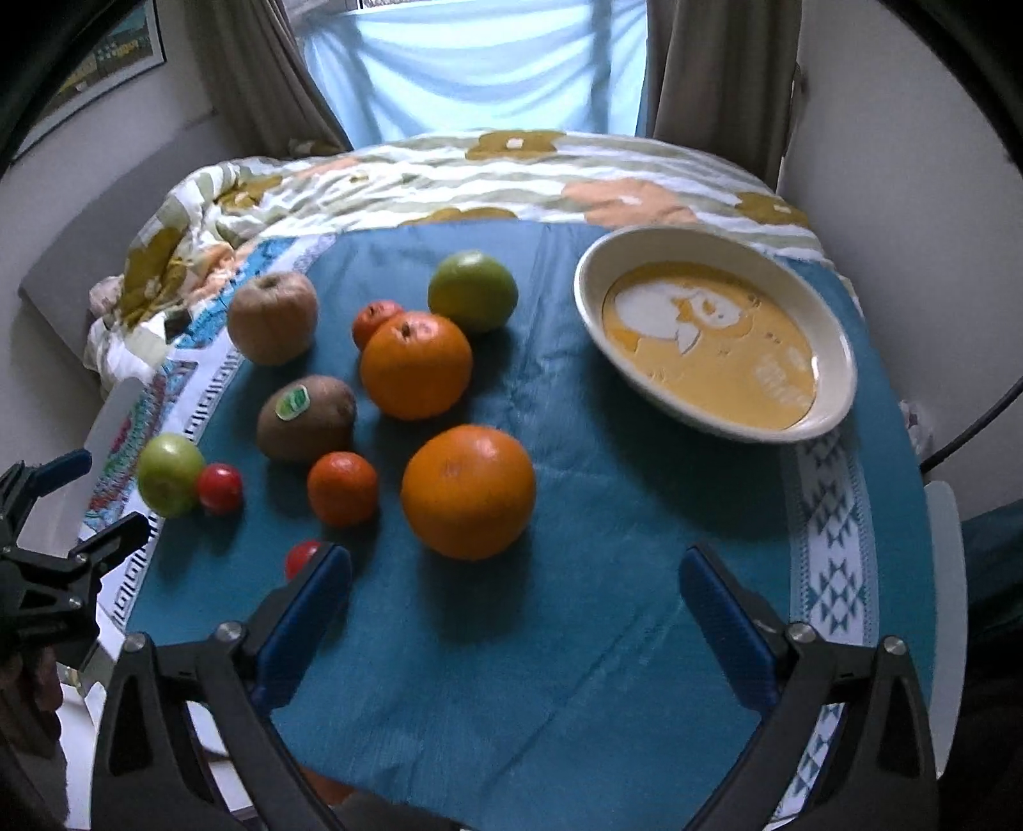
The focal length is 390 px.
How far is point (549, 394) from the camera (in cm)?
21.8
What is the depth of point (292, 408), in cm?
18.2
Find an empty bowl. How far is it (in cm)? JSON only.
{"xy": [838, 358], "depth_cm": 19.2}
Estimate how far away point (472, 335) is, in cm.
24.4
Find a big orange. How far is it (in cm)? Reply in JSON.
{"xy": [468, 491], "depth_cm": 14.6}
